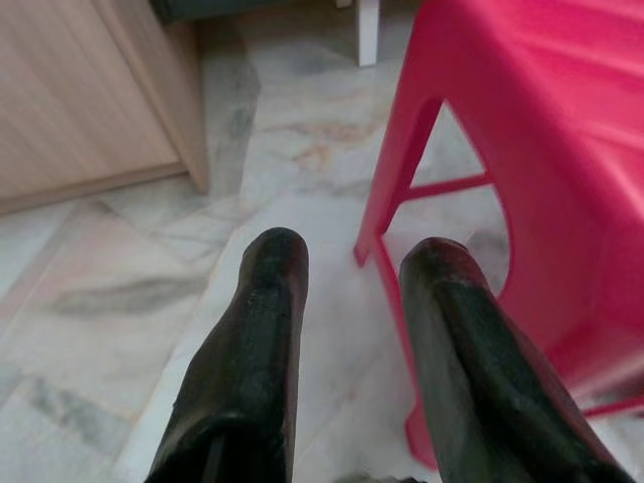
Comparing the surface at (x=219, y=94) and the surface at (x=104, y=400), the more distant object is the surface at (x=219, y=94).
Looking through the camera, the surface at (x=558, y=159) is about 184 mm away.
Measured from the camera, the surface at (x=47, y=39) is 469 mm away.
